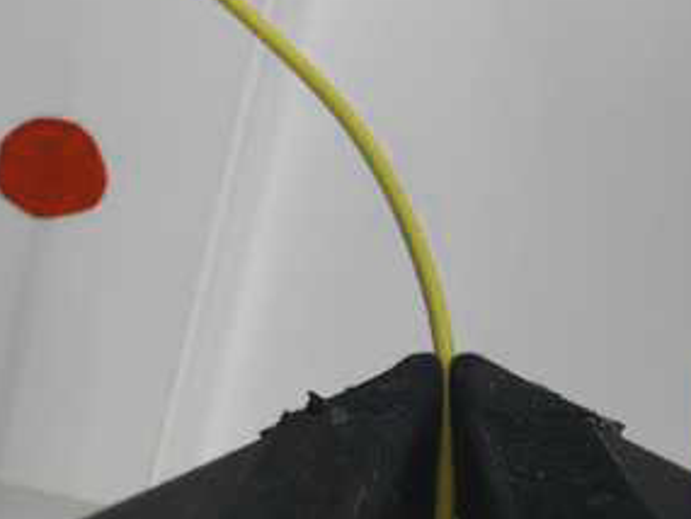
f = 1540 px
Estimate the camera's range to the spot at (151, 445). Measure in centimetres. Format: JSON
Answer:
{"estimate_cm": 23.3}
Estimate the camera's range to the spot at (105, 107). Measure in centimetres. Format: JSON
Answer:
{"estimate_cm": 24.0}
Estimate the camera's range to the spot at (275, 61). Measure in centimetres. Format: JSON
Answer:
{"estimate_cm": 25.9}
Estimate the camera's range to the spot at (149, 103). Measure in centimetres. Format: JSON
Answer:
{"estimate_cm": 24.0}
